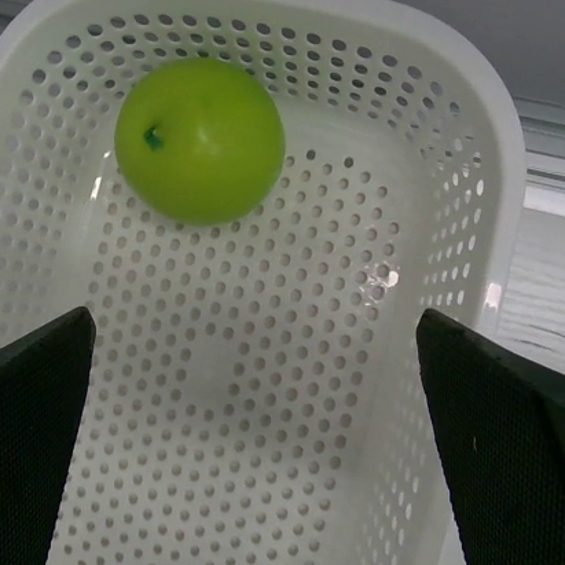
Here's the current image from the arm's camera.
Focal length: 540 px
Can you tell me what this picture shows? A shiny green apple, possibly artificial, sits in a white basket full of small holes, with two dark gripper fingers reaching in from the sides.
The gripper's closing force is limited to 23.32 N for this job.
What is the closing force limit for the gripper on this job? 23.32 N
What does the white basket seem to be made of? It looks like it's made of plastic.
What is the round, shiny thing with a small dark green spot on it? A green apple, possibly a fake one
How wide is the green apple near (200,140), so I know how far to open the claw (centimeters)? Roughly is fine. 8 centimetres.
